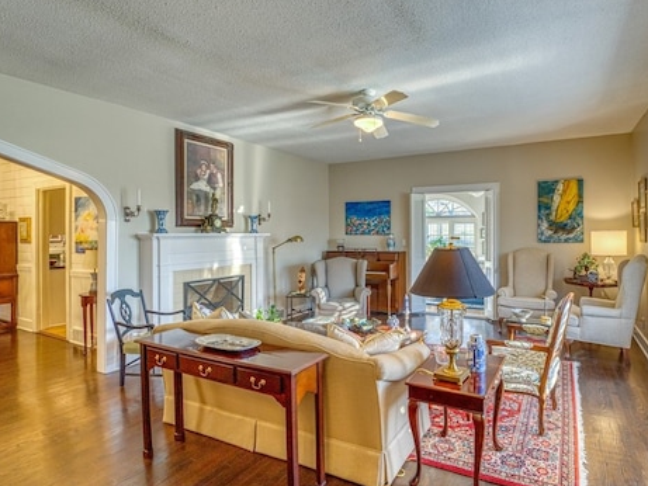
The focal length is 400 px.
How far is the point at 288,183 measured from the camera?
7056mm

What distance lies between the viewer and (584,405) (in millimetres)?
3111

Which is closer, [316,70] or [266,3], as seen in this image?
[266,3]

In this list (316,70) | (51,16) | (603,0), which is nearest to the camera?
(603,0)

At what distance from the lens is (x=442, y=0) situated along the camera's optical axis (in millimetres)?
2292

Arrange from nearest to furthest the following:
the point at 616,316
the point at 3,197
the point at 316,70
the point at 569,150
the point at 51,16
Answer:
the point at 51,16 → the point at 316,70 → the point at 616,316 → the point at 569,150 → the point at 3,197

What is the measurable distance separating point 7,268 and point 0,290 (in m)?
0.33

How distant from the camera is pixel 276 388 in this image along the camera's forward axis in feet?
7.03

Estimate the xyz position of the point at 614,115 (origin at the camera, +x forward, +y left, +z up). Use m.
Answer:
(4.44, -3.52, 1.54)

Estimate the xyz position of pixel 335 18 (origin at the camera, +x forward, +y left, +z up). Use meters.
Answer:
(2.60, -0.09, 1.47)

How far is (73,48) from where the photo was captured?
323 centimetres

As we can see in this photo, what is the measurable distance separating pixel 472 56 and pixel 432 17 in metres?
0.71

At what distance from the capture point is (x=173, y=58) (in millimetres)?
3336

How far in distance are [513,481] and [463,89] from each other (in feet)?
10.6

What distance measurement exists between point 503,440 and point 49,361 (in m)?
4.92

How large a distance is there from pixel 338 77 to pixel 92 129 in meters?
2.69

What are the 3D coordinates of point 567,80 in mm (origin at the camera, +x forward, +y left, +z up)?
(3393, -2224, 1484)

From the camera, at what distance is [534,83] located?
11.5 feet

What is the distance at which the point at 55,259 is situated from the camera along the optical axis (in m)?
6.78

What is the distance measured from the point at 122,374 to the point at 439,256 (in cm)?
339

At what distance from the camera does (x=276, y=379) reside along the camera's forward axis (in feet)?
7.03

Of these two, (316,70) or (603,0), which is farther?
(316,70)
